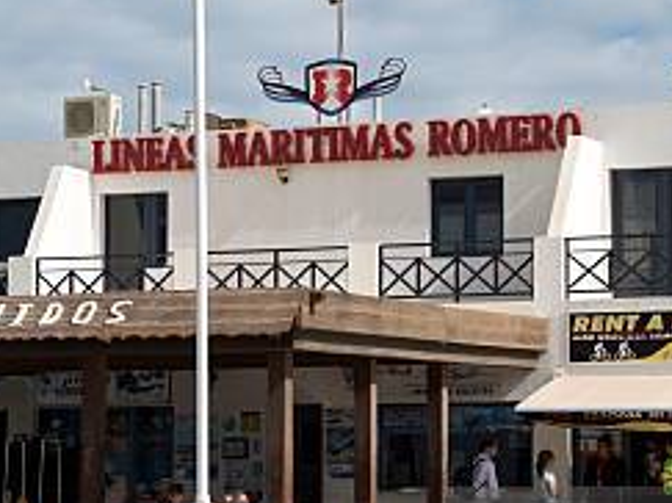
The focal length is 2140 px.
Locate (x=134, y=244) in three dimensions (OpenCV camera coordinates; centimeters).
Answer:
(-314, -11, 3316)

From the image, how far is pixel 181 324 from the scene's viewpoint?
22.7m

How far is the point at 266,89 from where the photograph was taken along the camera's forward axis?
111 ft

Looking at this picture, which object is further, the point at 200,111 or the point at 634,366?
the point at 634,366

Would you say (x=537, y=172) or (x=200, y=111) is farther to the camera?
(x=537, y=172)

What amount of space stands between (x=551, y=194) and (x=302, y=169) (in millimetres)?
3949

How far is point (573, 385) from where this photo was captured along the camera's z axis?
27.5 metres

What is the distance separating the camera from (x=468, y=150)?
3154 centimetres

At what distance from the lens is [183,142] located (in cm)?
3305

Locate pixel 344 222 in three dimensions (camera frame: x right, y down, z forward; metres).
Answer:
(0.12, -0.43, 31.96)

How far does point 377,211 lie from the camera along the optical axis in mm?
31856

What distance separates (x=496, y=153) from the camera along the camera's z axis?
103 ft

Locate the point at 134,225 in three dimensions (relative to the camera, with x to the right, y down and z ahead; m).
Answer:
(-3.14, -0.41, 33.27)

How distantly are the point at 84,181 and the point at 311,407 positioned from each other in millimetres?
5975

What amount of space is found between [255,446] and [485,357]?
4877 millimetres

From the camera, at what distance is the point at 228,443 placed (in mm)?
30337

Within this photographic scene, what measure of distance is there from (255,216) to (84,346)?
372 inches

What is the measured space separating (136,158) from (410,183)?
447cm

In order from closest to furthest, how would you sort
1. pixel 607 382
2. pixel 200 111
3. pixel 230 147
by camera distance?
pixel 200 111 < pixel 607 382 < pixel 230 147

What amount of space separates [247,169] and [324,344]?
1014 cm

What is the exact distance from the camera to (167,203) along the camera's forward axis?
109 feet

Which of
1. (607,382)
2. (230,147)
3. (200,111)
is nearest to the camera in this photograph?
(200,111)
